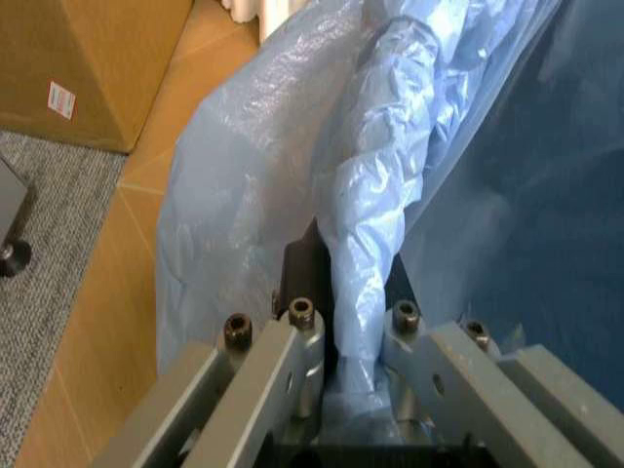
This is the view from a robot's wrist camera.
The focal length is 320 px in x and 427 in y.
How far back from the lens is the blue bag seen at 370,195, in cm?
10.1 cm

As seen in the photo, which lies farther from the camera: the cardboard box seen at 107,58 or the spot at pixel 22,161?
The spot at pixel 22,161

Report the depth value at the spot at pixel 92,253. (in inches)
17.3 in

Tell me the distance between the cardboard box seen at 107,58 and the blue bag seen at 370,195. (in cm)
45.1 cm

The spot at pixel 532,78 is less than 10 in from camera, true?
Yes

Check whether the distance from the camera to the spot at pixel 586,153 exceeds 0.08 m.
Yes

